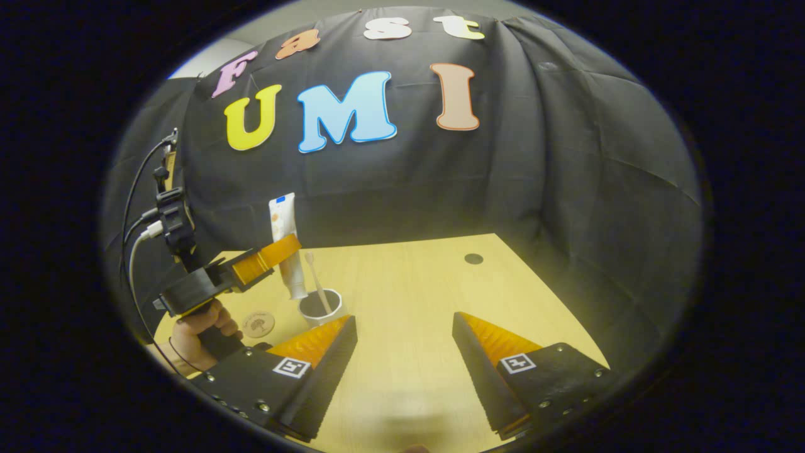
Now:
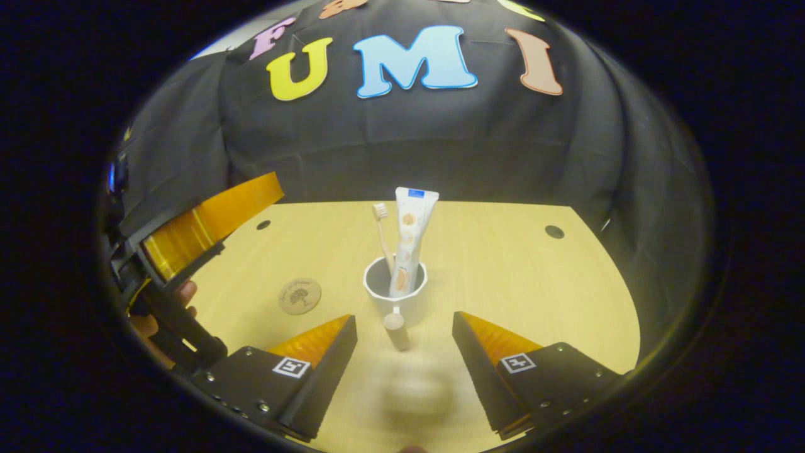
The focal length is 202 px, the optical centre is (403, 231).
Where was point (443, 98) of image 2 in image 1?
[368, 150]
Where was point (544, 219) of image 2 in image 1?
[463, 249]
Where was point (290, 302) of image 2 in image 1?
[251, 329]
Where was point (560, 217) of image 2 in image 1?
[479, 244]
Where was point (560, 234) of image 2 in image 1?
[479, 260]
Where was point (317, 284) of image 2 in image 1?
[271, 315]
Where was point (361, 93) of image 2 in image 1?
[301, 148]
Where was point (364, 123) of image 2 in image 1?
[304, 176]
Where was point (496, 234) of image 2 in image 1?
[418, 268]
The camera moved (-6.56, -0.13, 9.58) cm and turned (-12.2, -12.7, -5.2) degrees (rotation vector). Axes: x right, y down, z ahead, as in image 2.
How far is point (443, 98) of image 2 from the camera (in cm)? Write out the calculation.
Same point in image 1: (368, 150)
Lens distortion: too large to triangulate
Depth by eye ≈ 44.2 cm
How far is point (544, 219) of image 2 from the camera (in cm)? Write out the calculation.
Same point in image 1: (463, 249)
Lens distortion: too large to triangulate
Depth by eye ≈ 48.2 cm
